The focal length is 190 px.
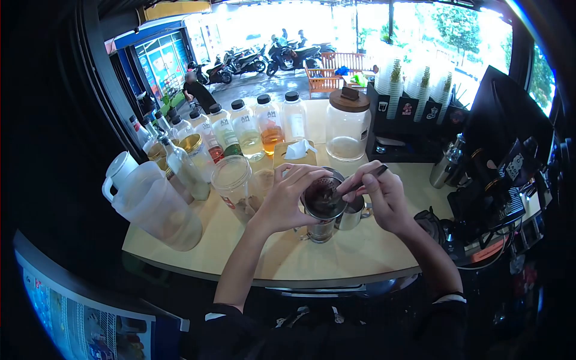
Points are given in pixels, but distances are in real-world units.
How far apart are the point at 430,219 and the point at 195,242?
0.702 m

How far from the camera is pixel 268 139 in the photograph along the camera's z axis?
0.653 metres

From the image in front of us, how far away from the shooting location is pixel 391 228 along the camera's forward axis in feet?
0.724

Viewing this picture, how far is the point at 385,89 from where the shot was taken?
0.444m

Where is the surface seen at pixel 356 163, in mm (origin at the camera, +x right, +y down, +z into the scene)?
(224, -77, 608)

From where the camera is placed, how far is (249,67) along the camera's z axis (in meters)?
5.230

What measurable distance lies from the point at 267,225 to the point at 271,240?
0.202 meters

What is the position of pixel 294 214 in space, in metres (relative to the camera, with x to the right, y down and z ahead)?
(0.004, 0.046, 0.290)

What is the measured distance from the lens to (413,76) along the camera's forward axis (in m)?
0.405

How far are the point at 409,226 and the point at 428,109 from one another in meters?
0.459

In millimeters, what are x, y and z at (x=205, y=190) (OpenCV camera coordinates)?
(-294, 16, 585)

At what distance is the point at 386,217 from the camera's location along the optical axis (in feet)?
0.708

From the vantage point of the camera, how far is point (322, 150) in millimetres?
661

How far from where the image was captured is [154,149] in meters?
0.581

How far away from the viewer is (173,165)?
46.4 cm

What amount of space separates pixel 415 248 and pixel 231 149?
2.141ft
